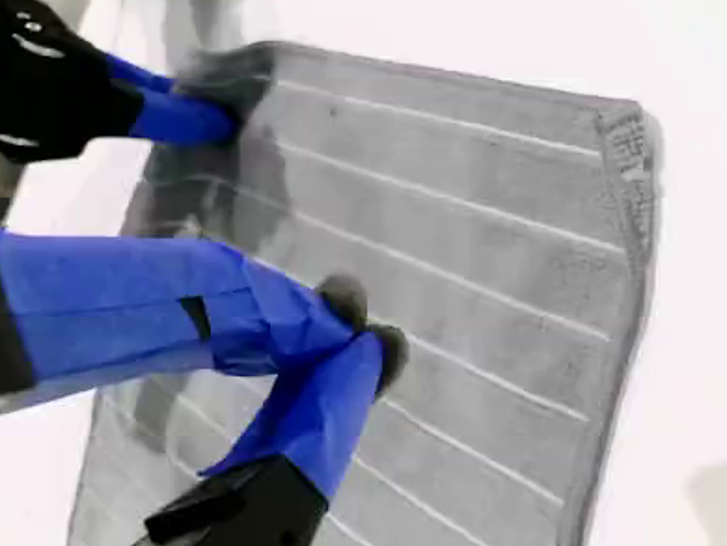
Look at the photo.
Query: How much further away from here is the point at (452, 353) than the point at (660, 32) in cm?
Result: Relative to the camera, the point at (452, 353) is deeper than the point at (660, 32) by 6 centimeters.
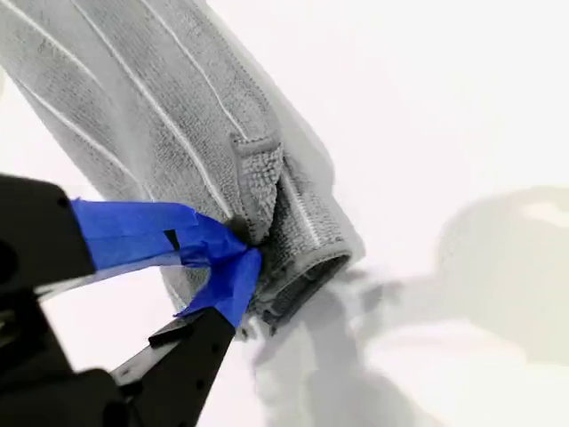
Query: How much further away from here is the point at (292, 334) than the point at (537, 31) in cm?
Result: Relative to the camera, the point at (292, 334) is deeper than the point at (537, 31) by 7 centimeters.
